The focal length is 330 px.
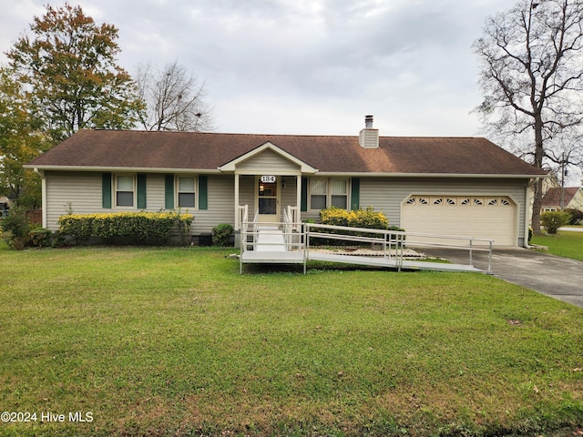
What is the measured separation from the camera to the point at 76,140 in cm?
1428

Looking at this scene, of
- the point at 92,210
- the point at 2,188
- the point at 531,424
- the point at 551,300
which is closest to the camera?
the point at 531,424

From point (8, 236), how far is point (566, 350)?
54.7ft

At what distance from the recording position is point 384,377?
3396 millimetres

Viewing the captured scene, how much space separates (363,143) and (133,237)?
10748 millimetres

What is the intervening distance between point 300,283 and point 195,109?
23.9 meters

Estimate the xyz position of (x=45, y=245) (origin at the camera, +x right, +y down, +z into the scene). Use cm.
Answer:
(-899, 98, 1188)

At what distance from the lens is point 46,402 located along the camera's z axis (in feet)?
9.52

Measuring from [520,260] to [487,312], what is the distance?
6577 mm

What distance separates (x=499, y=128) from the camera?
2214 cm

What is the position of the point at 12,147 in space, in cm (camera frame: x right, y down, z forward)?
(-1735, -439, 2022)

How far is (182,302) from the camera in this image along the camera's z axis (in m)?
5.59

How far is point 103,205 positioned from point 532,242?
19.5 m

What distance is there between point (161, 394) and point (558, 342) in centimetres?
478

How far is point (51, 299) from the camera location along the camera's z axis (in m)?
5.58

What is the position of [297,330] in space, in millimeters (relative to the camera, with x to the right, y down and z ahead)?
(81, 1535, 4477)

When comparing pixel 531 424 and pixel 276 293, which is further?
pixel 276 293

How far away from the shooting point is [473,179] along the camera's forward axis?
43.7 ft

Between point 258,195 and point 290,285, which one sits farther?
point 258,195

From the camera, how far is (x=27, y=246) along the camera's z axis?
11.8 meters

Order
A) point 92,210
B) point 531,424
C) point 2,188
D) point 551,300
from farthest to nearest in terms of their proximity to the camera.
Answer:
1. point 2,188
2. point 92,210
3. point 551,300
4. point 531,424

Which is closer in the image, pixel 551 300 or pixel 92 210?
pixel 551 300

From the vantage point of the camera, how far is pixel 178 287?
21.5 feet
